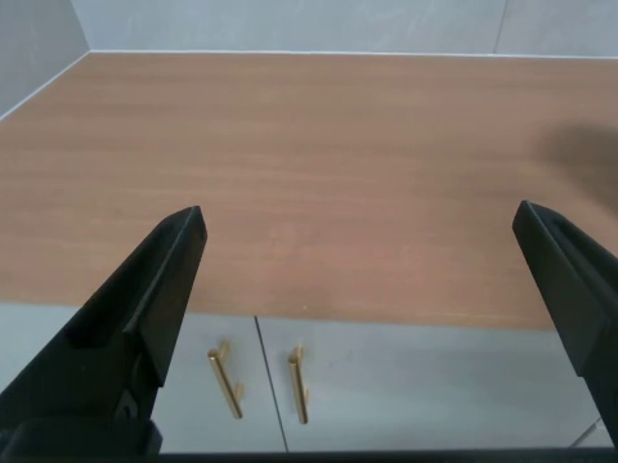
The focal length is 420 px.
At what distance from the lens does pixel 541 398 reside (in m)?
0.50

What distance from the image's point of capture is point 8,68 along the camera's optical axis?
67.3 centimetres

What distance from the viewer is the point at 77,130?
62.2 cm

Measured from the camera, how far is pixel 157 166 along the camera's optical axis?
55.0 cm

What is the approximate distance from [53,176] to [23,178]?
3.7 centimetres

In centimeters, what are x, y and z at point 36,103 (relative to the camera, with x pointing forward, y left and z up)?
(68.9, 43.5, 20.5)

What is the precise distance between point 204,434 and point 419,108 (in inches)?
24.93

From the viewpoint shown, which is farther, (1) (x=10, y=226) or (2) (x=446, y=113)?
(2) (x=446, y=113)

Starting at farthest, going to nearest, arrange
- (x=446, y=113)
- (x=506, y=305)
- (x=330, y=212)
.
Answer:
(x=446, y=113) > (x=330, y=212) > (x=506, y=305)

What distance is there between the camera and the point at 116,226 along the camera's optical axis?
469 millimetres

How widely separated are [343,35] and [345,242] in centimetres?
51.2

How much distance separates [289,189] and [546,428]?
19.61 inches

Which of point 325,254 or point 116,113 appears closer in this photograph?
point 325,254

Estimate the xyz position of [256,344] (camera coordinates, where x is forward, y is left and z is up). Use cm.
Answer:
(44.0, 5.4, -11.8)

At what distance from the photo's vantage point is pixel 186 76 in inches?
29.66

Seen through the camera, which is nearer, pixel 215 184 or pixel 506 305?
pixel 506 305

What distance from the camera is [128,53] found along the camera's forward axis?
838 millimetres

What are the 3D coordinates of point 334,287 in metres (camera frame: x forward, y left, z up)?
(0.399, -0.024, -0.053)

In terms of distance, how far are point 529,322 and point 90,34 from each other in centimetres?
90.7

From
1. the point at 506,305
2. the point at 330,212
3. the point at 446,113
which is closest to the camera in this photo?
the point at 506,305

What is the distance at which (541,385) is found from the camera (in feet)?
1.55

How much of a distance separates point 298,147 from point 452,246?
25.5 centimetres

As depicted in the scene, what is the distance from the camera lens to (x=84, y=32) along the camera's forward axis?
32.72 inches
